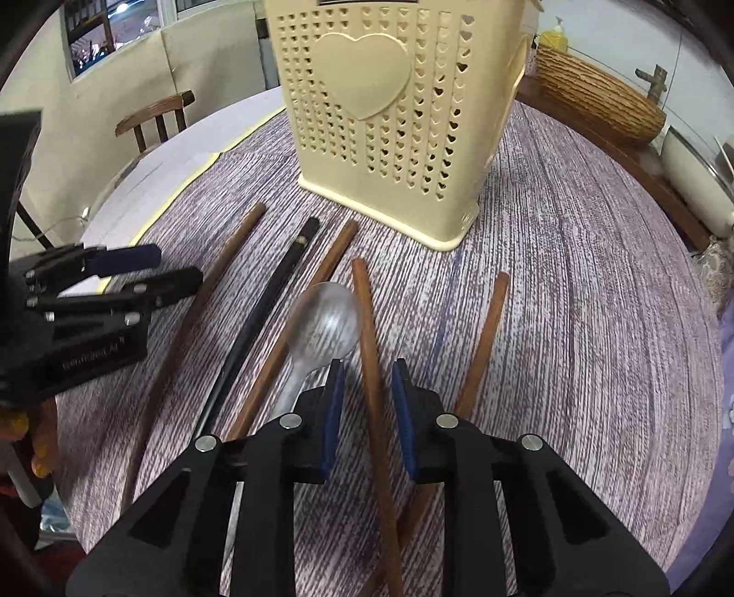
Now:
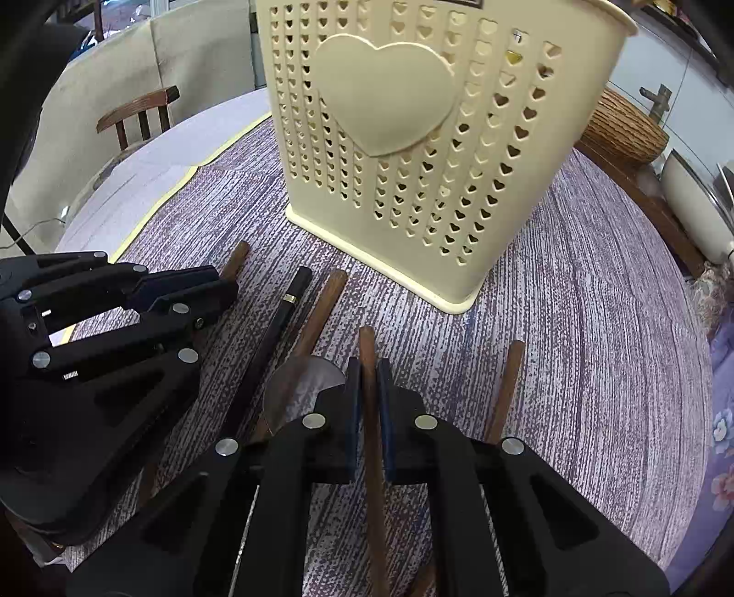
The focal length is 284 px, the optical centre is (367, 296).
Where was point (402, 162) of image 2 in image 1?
[383, 121]
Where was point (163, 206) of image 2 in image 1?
[190, 185]
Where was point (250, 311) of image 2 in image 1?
[266, 253]
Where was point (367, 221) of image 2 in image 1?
[363, 176]
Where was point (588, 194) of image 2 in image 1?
[580, 165]
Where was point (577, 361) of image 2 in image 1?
[565, 296]
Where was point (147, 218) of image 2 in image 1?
[176, 194]
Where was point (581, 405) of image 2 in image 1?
[573, 337]
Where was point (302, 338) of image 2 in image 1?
[310, 270]
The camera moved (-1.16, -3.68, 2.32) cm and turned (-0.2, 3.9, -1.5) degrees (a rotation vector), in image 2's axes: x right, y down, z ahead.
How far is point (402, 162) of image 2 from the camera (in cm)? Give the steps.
Match in image 1: (383, 121)
Lens distortion: too large to triangulate
Depth ≈ 9.9 cm
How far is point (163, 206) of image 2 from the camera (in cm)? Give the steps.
Match in image 1: (190, 185)
Lens distortion: too large to triangulate
Depth ≈ 18.0 cm
